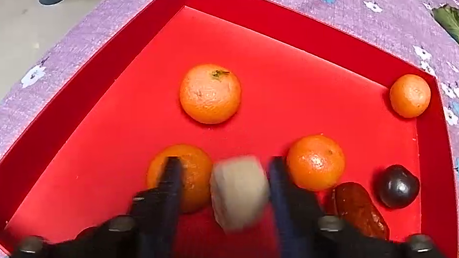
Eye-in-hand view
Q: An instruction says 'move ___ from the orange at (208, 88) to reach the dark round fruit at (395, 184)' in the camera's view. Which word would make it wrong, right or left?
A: left
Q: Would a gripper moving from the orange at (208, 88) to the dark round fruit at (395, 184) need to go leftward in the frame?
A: no
